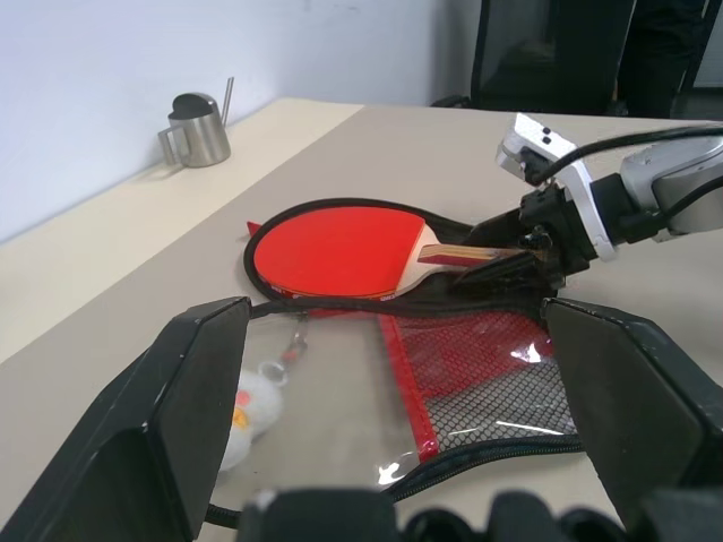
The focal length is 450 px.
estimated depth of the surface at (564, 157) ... 28.9 centimeters
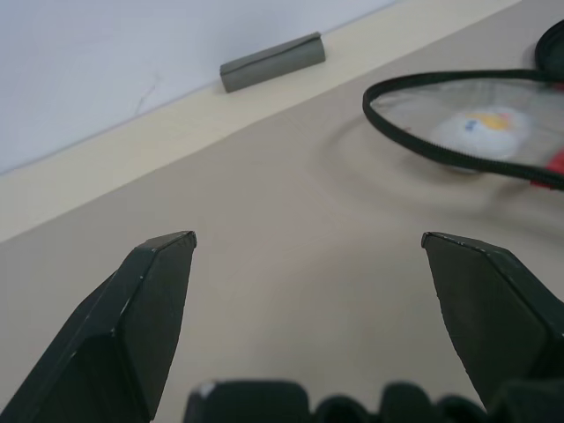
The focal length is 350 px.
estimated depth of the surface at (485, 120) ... 25.4 centimeters
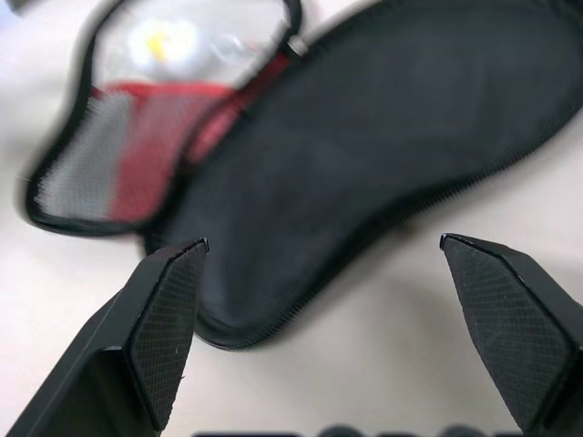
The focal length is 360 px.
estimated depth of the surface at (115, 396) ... 6.0 centimeters
